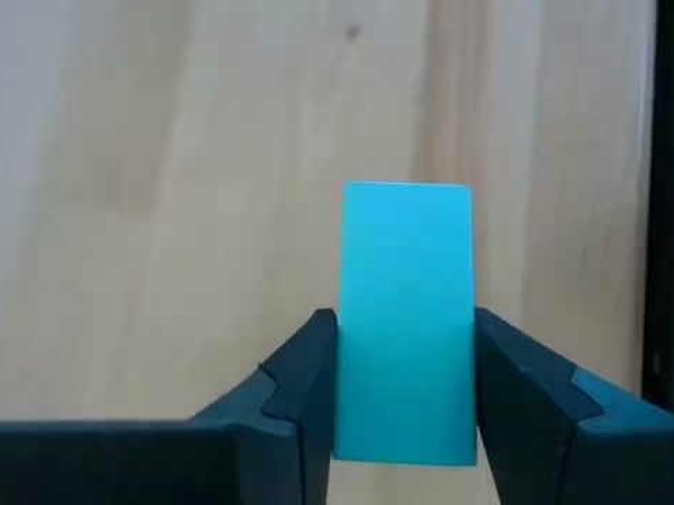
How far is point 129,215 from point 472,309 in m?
0.131

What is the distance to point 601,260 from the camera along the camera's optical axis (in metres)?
0.174

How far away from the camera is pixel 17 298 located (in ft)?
0.535

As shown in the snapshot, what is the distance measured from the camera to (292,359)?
0.079 meters

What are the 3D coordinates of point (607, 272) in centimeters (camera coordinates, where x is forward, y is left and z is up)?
(17.3, -10.6, -0.8)

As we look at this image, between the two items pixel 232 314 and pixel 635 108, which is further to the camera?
pixel 635 108

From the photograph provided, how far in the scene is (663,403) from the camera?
16.0 centimetres

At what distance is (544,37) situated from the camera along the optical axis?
19.4 cm

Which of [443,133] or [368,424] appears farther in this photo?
[443,133]

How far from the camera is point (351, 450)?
3.57 inches

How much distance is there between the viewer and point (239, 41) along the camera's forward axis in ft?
0.613

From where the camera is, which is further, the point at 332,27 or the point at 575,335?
the point at 332,27

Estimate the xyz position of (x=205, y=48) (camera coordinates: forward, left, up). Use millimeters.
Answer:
(186, 53, 82)

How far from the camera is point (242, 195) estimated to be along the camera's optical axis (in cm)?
17.3

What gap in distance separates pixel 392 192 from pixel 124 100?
13.0 centimetres

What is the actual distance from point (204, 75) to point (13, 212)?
8.7 centimetres

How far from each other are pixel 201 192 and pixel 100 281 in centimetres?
4.8

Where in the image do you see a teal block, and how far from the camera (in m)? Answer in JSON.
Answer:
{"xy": [410, 281], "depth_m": 0.099}
